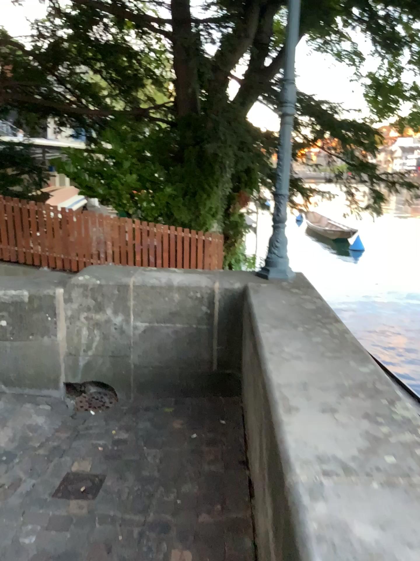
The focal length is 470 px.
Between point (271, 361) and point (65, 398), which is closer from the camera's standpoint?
point (271, 361)

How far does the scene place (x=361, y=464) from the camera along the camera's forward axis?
1.14 m

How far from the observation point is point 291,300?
8.48ft

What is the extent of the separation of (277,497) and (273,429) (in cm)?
20

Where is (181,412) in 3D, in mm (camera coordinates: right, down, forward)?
(-173, 863, 2924)

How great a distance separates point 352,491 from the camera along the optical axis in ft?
3.42

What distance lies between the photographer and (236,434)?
265 cm

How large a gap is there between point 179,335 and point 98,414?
0.70 m

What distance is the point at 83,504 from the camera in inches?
80.8

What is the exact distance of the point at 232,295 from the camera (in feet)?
9.66

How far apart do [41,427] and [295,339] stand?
1.63 m

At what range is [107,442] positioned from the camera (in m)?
2.56

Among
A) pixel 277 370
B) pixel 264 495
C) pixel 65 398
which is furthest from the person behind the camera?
pixel 65 398

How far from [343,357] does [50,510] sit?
1.41 metres

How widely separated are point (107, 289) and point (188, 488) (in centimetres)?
137

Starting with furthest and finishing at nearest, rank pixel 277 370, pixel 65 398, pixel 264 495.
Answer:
pixel 65 398
pixel 264 495
pixel 277 370

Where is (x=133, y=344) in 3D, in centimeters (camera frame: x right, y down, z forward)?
(-50, 46, 308)

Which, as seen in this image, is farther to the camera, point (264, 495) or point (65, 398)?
point (65, 398)

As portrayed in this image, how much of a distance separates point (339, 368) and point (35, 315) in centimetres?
212

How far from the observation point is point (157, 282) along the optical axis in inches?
119

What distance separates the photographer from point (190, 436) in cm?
264

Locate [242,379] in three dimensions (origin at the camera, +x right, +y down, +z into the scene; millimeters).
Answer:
(191, 593, 2641)
